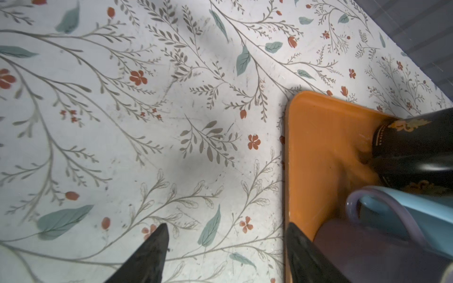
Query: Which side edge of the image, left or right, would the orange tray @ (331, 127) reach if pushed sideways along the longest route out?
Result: left
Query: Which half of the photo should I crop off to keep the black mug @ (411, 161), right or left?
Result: left
